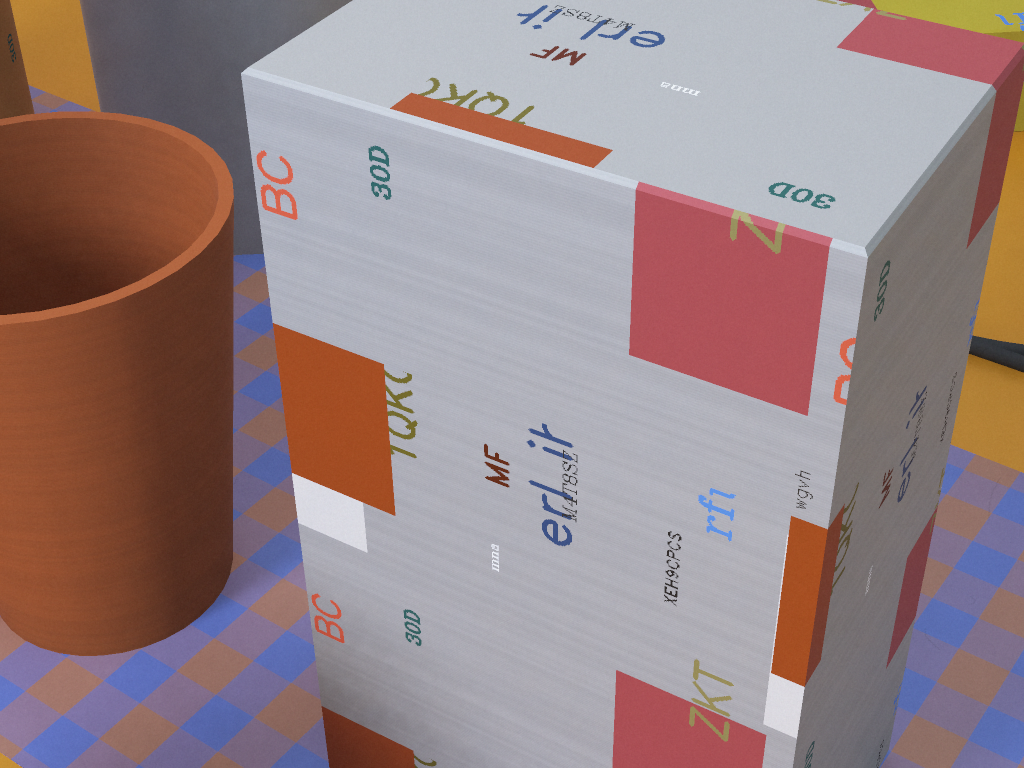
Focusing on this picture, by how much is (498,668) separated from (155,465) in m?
0.09

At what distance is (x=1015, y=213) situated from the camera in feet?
1.64

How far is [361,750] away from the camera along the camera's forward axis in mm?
321

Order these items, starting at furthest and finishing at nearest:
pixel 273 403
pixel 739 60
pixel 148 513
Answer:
1. pixel 273 403
2. pixel 148 513
3. pixel 739 60

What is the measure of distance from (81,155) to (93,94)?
0.746 feet

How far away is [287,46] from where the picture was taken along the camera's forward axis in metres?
0.24

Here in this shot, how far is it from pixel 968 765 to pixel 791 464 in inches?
5.68

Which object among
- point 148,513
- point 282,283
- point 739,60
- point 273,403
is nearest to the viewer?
point 739,60

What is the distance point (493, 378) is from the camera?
241 mm

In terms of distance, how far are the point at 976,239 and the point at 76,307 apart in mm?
157

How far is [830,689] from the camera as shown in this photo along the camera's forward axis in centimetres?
26.0

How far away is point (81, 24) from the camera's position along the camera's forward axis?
2.013ft

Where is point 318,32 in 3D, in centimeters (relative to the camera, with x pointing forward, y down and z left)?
(24.3, -5.3, 2.9)

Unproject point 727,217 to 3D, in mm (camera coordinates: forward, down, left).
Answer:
(203, -21, -27)

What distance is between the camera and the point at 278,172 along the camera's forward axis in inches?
9.52

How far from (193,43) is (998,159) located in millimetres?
264

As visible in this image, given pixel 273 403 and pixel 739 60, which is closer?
pixel 739 60

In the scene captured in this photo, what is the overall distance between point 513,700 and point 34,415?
10.6 centimetres

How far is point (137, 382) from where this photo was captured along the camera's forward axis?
12.25 inches

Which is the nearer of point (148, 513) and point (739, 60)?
point (739, 60)

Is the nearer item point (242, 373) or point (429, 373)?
point (429, 373)

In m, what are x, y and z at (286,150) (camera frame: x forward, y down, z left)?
(0.238, -0.034, 0.033)

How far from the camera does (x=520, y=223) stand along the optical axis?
22.2 centimetres
